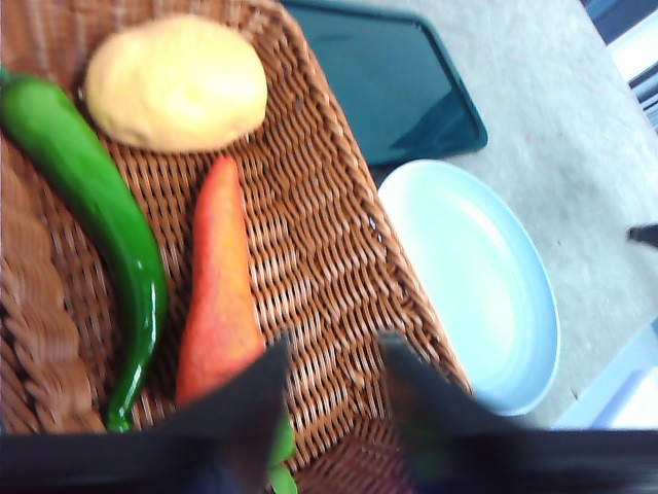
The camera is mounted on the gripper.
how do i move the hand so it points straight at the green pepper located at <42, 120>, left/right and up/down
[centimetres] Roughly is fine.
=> left: 13cm; up: 5cm
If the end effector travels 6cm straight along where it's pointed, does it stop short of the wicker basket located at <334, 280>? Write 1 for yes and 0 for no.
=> 1
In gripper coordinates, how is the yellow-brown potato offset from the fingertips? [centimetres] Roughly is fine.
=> left: 8cm; up: 7cm; forward: 12cm
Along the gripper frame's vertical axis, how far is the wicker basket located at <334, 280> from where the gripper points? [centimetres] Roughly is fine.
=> down: 5cm
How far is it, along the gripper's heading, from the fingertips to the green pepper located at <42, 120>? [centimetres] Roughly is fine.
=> 10cm
